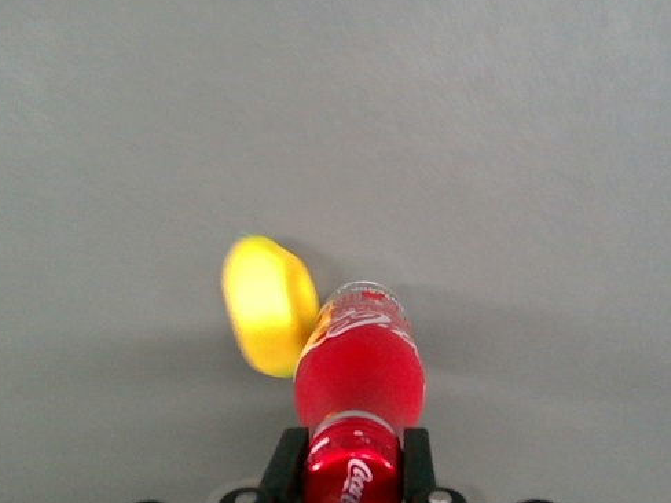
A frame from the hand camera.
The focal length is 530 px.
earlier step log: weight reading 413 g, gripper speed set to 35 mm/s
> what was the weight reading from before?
413 g
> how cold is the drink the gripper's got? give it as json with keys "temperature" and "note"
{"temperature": null, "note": "can't tell how cold it is from a photo"}
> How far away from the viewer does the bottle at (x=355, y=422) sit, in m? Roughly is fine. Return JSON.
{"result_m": 0.14}
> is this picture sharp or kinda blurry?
it's kinda blurry and soft overall.
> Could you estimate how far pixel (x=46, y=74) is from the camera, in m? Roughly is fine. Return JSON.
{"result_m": 0.34}
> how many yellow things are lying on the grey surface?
there's just one yellow thing.
